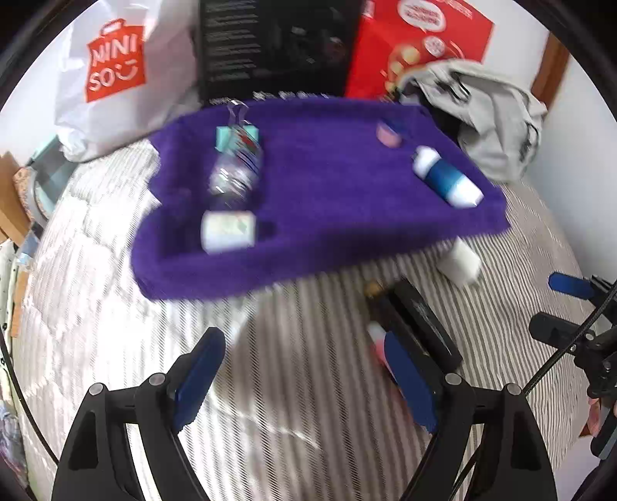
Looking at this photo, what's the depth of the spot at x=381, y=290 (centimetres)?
14.4 cm
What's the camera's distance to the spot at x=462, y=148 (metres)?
0.281 m
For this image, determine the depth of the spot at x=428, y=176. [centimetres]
20.8 cm
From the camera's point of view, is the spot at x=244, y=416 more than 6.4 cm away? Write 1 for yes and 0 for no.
1
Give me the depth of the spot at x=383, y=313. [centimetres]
14.1 cm
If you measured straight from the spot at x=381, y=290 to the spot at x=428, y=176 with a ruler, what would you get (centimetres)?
14.9 cm
